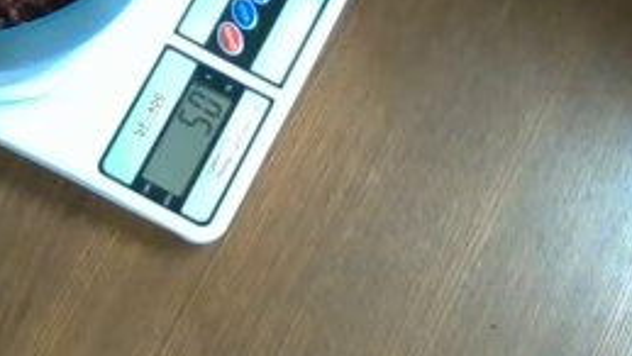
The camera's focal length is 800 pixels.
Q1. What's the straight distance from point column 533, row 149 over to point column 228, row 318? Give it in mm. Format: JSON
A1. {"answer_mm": 162}

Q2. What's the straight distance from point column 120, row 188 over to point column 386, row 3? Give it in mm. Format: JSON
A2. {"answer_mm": 162}

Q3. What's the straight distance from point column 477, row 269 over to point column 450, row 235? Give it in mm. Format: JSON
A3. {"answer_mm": 19}

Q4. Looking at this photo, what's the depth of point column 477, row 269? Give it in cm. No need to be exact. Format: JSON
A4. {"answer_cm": 37}

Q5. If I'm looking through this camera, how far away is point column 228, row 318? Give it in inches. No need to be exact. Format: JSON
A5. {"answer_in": 14}

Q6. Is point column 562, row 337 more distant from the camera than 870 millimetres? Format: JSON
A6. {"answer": false}

